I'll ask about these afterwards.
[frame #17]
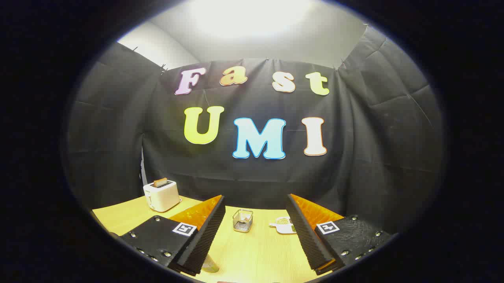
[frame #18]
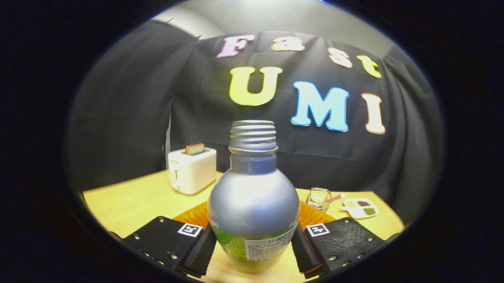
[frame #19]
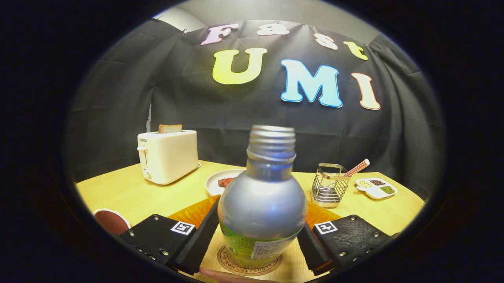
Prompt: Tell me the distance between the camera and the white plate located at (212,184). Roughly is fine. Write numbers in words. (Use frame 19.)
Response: thirty-two centimetres

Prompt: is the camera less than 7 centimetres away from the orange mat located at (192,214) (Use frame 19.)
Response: nope

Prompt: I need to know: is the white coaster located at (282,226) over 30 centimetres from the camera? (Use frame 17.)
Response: yep

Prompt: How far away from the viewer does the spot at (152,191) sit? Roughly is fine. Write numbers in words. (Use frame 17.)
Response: forty-six centimetres

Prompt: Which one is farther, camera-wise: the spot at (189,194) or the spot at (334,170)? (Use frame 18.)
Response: the spot at (334,170)

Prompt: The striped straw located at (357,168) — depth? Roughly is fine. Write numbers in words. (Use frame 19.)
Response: nineteen centimetres

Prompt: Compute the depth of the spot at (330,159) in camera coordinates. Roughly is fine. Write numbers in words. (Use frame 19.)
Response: fifty-six centimetres

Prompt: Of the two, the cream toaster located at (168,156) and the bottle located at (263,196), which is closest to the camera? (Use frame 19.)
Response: the bottle

